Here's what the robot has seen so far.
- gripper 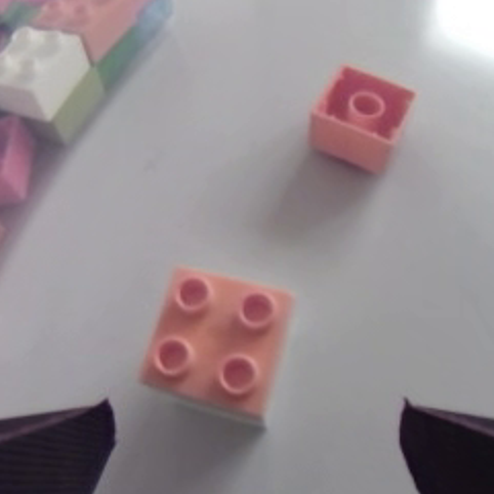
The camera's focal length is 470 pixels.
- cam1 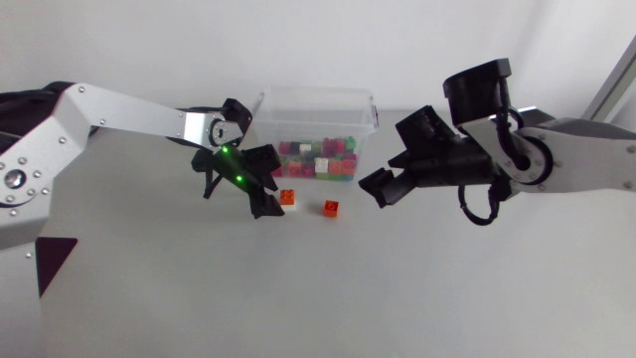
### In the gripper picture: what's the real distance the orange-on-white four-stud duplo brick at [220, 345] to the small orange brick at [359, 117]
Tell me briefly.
Approximately 3.9 inches.

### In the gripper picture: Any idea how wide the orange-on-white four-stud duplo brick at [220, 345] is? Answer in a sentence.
I'd put it at 1.2 inches.

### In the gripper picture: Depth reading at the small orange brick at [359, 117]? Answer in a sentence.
The small orange brick at [359, 117] sits about 6.1 inches away.

